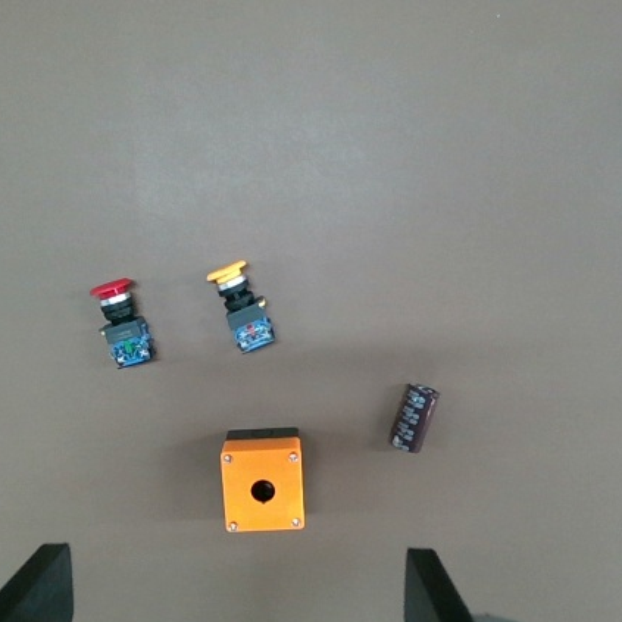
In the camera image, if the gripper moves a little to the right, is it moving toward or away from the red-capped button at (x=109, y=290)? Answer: away from
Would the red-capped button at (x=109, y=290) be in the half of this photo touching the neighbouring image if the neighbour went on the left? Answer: yes
